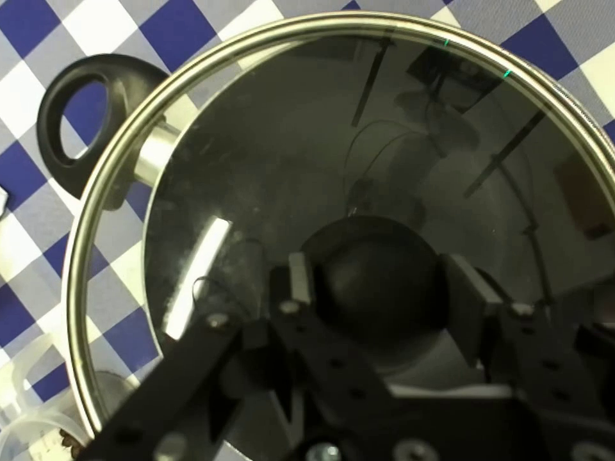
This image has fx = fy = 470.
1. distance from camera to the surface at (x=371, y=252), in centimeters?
16.6
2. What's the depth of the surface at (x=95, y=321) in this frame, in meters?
0.373
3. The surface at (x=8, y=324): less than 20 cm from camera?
Nope.
